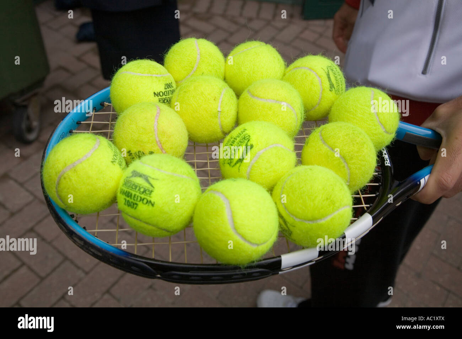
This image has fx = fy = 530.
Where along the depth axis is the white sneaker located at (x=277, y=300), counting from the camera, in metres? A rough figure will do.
It's about 1.2m away.
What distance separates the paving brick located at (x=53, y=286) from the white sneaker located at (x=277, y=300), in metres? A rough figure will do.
I'd say 0.5m.
